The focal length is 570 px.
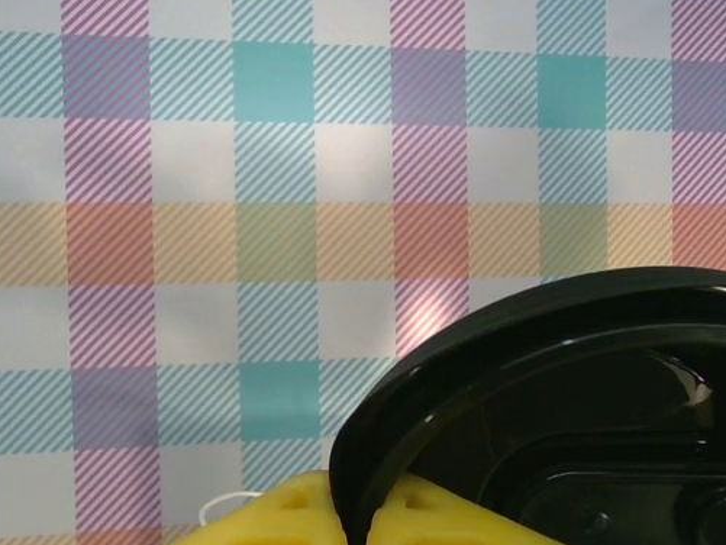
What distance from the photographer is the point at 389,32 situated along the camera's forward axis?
654 mm

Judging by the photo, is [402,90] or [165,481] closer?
[165,481]

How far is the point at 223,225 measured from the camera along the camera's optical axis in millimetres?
619

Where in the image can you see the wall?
(187,160)

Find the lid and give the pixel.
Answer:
[593,435]

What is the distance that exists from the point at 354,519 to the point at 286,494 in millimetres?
11

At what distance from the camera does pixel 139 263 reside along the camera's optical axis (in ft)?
1.98

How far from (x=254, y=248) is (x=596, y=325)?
573 mm

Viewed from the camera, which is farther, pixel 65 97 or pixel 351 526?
pixel 65 97

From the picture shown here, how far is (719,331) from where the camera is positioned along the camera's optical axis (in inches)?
2.84

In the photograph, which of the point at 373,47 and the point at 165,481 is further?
the point at 373,47

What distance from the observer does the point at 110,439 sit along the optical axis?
59.5 centimetres

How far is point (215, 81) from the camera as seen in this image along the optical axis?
24.45 inches

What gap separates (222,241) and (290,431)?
22.3 cm

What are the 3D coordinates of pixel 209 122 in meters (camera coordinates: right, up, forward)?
(-0.167, 0.162, 0.619)

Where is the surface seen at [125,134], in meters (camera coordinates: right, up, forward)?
(-0.253, 0.147, 0.604)

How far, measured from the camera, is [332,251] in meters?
0.64

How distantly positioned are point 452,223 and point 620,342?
59.8 centimetres

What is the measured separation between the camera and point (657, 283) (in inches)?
2.87
